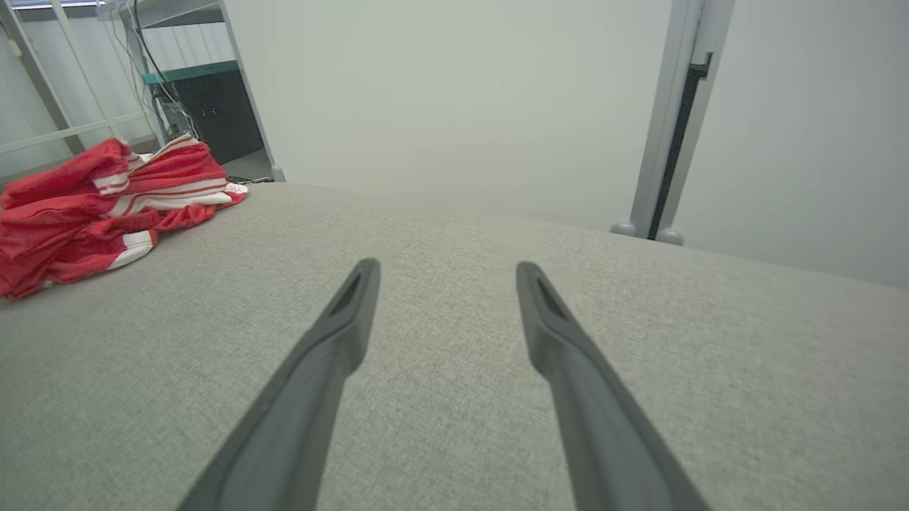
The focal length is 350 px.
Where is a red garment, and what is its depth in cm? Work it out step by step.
Pixel: (86, 211)
Opposite edges: (83, 153), (132, 261)
Span in pixels = √((132 − 83)² + (261 − 153)²) = 119 px
Actual span ≈ 10.9 cm
Distance from the camera = focal length × actual span ÷ span in pixels = 350 × 10.9 ÷ 119 = 32.1 cm
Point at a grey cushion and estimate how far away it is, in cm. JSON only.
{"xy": [755, 348], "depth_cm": 19.4}
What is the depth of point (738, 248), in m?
0.511
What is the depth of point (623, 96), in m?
0.495
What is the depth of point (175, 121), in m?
1.691
